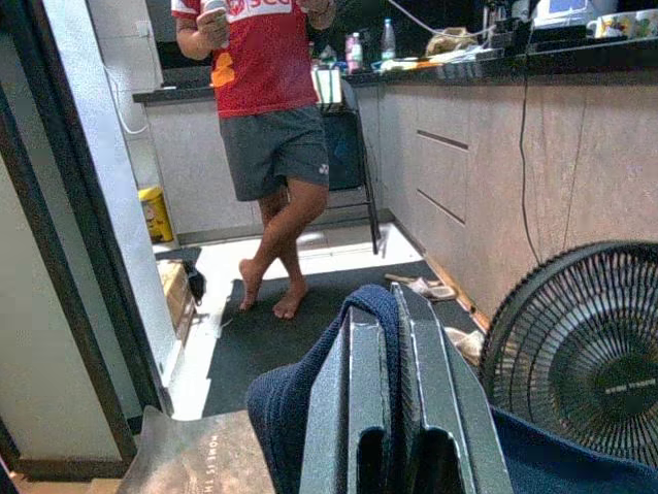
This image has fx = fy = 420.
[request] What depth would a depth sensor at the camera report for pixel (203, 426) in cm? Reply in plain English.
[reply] The distance from the camera to pixel (203, 426) is 108.4 cm.
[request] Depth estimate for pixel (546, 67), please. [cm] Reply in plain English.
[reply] Pixel (546, 67) lies at roughly 85.2 cm from the camera.
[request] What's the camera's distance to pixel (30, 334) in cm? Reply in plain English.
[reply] Relative to the camera, pixel (30, 334) sits at a depth of 84.1 cm.
